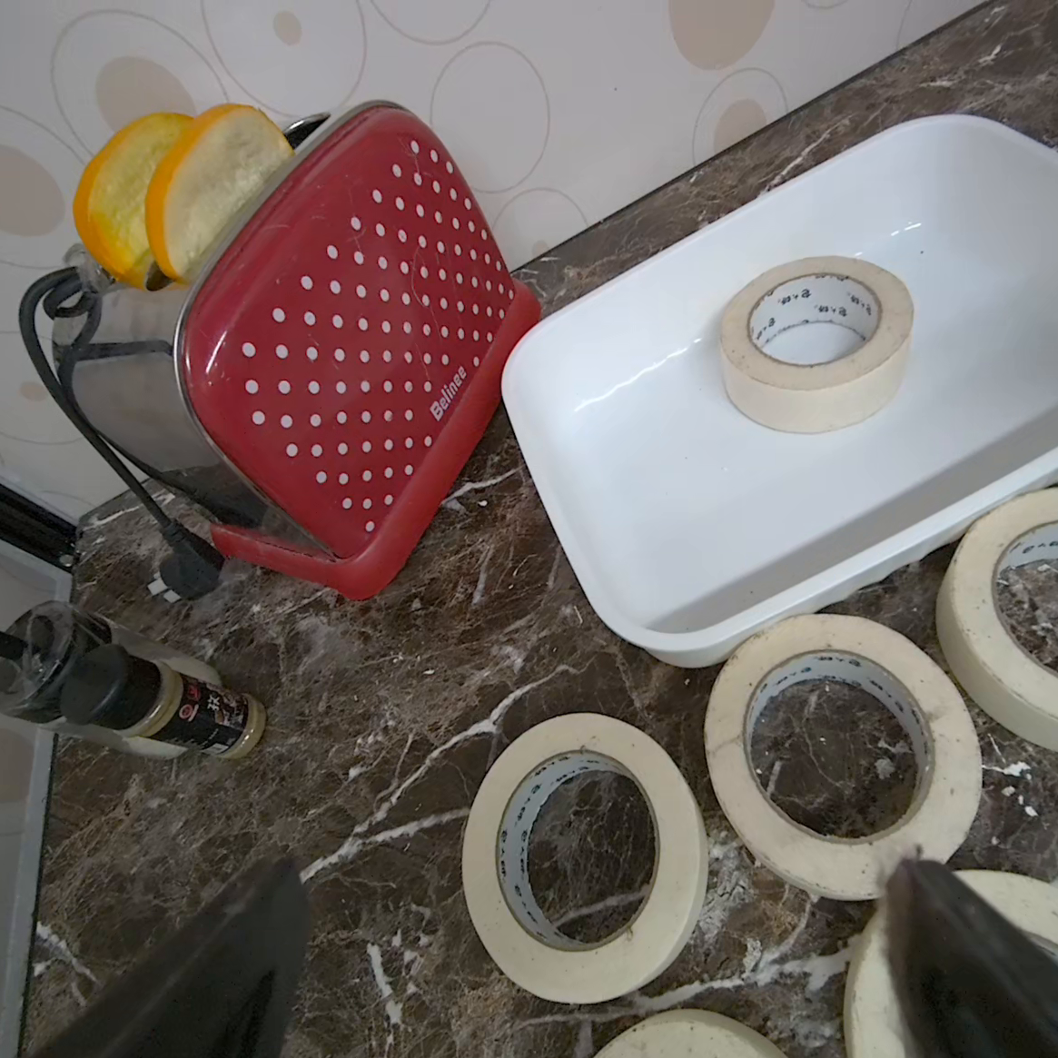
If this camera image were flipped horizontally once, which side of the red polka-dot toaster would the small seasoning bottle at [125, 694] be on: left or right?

Right

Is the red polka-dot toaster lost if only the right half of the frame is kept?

Yes

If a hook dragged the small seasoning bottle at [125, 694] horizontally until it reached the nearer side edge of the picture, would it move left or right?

Left

